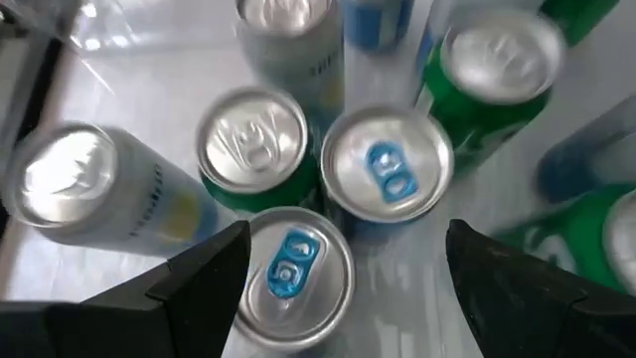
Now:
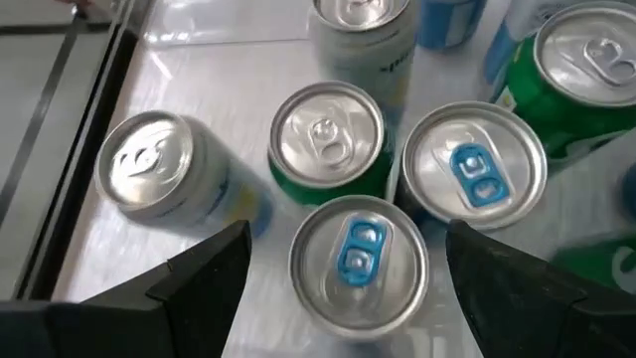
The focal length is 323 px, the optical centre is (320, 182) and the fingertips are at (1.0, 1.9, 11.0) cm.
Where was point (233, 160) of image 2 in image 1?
[164, 169]
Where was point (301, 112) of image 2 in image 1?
[226, 119]
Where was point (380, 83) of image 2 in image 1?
[310, 85]
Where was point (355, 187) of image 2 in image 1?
[283, 189]
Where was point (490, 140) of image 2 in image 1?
[400, 139]
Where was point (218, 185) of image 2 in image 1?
[149, 196]
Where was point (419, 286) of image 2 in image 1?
[346, 293]
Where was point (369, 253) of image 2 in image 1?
[298, 264]
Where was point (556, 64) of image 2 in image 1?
[462, 65]
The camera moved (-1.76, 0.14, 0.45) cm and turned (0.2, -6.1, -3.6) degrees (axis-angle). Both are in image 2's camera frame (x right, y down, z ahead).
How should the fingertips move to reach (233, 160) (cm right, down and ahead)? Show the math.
In image 1: (164, 169)
Lens distortion: small
Corrected for the turn = (164, 169) rotated by (-0.2, 6.1, 3.6) degrees = (206, 162)
Disparity in x = 206 - 233 = -27 px
Pixels from centre = 206 - 320 = -114 px
Depth = (focal length × move right - pixels from centre × move ahead) / disparity = (323 × (-1.76) - (-114) × 0.45) / (-27) = (-568.48 - (-51.3)) / (-27) = -517.18 / (-27) = 19.2 cm
Right of the camera = (x - centre x) × depth / focal length = (233 - 320) × 19.2 / 323 = -5.2 cm
Down from the camera = (y - centre y) × depth / focal length = (160 - 182) × 19.2 / 323 = -1.3 cm
From the fingertips = (right, down, depth) - fingertips = (-5.2, -1.3, 19.2) - (1.0, 1.9, 11.0) = (-6.2, -3.2, 8.2) cm
Would closing now pinch that exact spot? no
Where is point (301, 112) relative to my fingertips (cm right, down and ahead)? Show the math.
In image 1: (226, 119)
Lens distortion: small
Corrected for the turn = (226, 119) rotated by (-0.2, 6.1, 3.6) degrees = (266, 117)
Disparity in x = 266 - 301 = -35 px
Pixels from centre = 266 - 320 = -54 px
Depth = (focal length × move right - pixels from centre × move ahead) / disparity = (323 × (-1.76) - (-54) × 0.45) / (-35) = (-568.48 - (-24.3)) / (-35) = -544.18 / (-35) = 15.5 cm
Right of the camera = (x - centre x) × depth / focal length = (301 - 320) × 15.5 / 323 = -0.9 cm
Down from the camera = (y - centre y) × depth / focal length = (112 - 182) × 15.5 / 323 = -3.4 cm
From the fingertips = (right, down, depth) - fingertips = (-0.9, -3.4, 15.5) - (1.0, 1.9, 11.0) = (-1.9, -5.3, 4.5) cm
Would closing now pinch that exact spot? no
